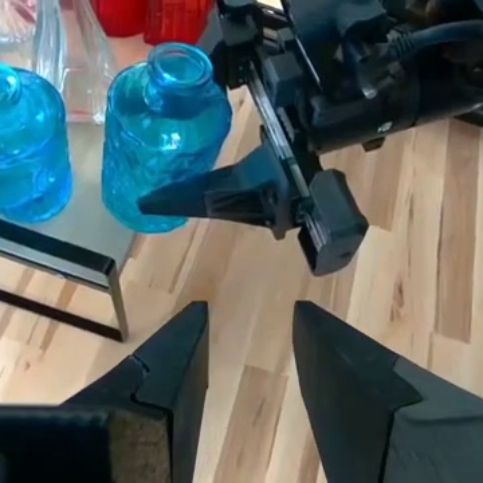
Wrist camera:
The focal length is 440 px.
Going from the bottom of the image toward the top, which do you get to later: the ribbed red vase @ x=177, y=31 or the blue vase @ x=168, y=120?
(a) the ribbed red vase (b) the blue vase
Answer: (a)
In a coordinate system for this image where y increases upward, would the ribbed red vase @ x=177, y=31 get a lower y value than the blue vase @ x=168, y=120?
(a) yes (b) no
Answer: (b)
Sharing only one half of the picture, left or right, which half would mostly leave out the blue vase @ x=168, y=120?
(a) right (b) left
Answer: (a)
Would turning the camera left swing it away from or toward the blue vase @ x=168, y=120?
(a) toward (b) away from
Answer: (a)
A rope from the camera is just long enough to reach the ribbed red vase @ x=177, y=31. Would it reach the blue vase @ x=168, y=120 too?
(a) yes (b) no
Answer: (a)
